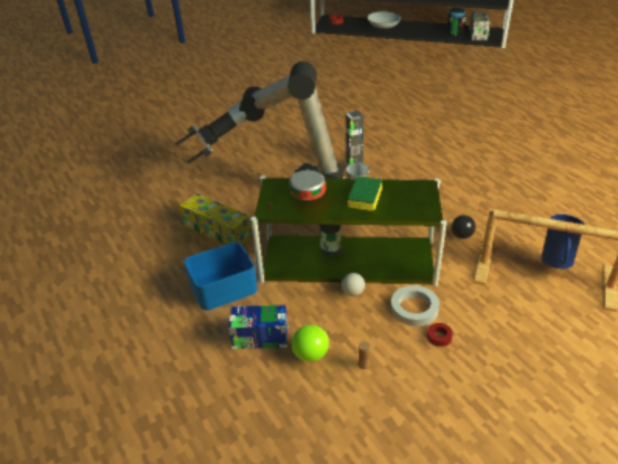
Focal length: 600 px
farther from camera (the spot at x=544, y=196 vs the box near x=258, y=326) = The spot at x=544, y=196
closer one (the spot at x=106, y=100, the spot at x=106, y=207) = The spot at x=106, y=207
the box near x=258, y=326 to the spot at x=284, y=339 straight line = 0.07 m
